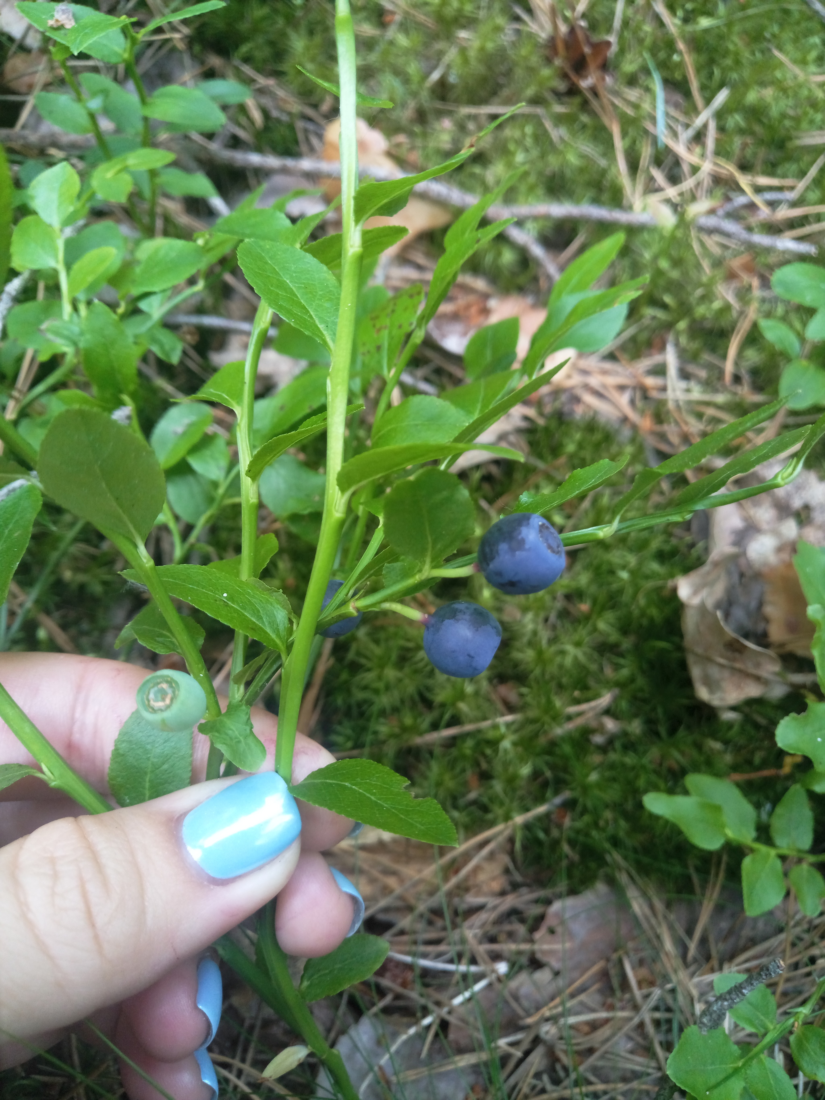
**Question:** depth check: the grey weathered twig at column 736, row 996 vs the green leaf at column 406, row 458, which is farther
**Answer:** the grey weathered twig

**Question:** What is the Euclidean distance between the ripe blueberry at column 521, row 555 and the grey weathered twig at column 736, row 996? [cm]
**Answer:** 7.4 cm

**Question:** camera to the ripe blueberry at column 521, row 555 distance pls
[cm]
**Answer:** 10.7 cm

